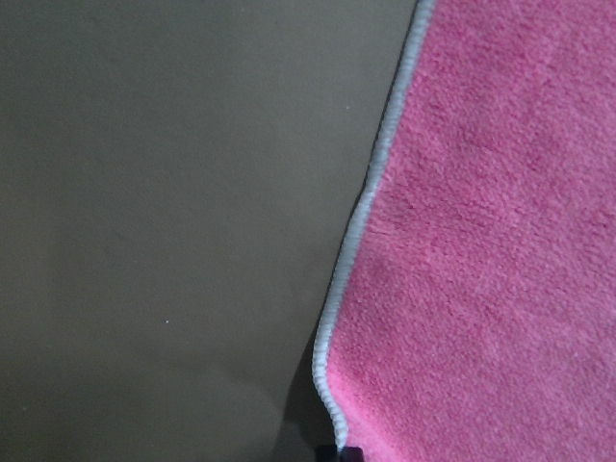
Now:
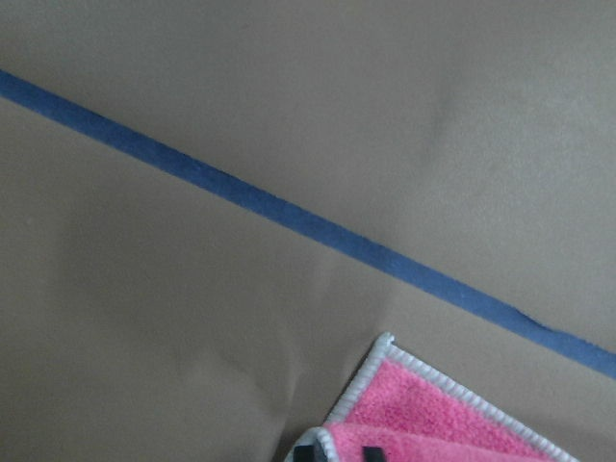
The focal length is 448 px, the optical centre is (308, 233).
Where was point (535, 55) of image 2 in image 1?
out of view
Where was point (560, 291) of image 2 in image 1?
out of view
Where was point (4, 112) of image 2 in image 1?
out of view
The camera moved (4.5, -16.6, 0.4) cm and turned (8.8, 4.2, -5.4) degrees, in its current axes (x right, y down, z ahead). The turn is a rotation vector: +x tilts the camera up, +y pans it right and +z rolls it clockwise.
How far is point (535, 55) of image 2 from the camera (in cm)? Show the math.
Match in image 1: out of view, so can't triangulate
Depth ≈ 20.3 cm
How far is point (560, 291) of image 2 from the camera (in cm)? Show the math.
Match in image 1: out of view, so can't triangulate
Depth ≈ 19.6 cm
